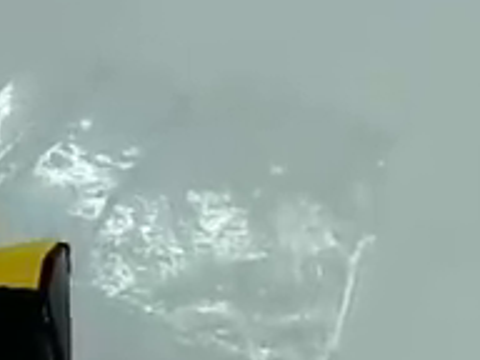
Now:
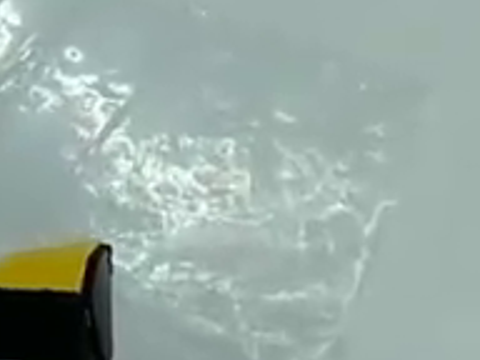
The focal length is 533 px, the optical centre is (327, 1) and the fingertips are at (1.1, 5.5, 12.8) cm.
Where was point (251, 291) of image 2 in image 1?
[252, 314]
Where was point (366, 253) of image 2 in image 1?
[352, 282]
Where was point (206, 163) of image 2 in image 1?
[204, 210]
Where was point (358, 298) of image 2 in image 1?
[348, 320]
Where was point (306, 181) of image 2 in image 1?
[292, 222]
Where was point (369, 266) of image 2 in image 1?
[355, 292]
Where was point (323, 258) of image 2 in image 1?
[314, 286]
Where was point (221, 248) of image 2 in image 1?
[223, 280]
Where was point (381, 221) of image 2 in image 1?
[363, 254]
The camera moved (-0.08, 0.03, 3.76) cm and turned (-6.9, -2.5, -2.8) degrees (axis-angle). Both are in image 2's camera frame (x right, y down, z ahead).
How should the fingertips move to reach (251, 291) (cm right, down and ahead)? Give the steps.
Match in image 1: (252, 314)
Lens distortion: too large to triangulate
Estimated depth ≈ 18.0 cm
Right of the camera ≈ -2.9 cm
Down from the camera ≈ 11.0 cm
From the fingertips = (right, down, depth) − fingertips = (-2.9, 11.0, 18.0) − (1.1, 5.5, 12.8) = (-4.0, 5.5, 5.2) cm
Between the fingers? no
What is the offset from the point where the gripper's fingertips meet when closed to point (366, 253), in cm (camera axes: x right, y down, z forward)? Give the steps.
Match in image 1: (352, 282)
Lens distortion: too large to triangulate
Estimated depth ≈ 19.8 cm
Right of the camera ≈ 1.6 cm
Down from the camera ≈ 10.2 cm
From the fingertips = (right, down, depth) − fingertips = (1.6, 10.2, 19.8) − (1.1, 5.5, 12.8) = (0.5, 4.7, 7.0) cm
Between the fingers? no
